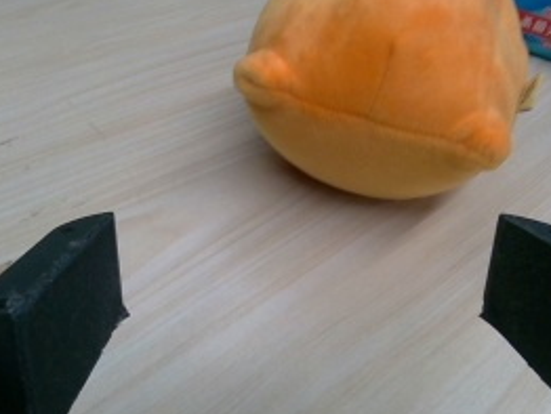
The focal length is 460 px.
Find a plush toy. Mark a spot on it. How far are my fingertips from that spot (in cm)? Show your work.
Where the fingertips would meet: at (301, 236), depth ≈ 11.4 cm
Plush toy: at (390, 70), depth ≈ 16.3 cm
Ahead = object depth − fingertip depth = 16.3 − 11.4 = 4.9 cm
Right of the fingertips ≈ 3.6 cm
Down from the fingertips ≈ -5.6 cm
Distance = √(ahead² + right² + down²) = √(4.9² + 3.6² + (-5.6)²) = 8.3 cm
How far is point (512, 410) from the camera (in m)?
0.160
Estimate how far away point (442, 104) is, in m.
0.164
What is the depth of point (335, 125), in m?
0.175
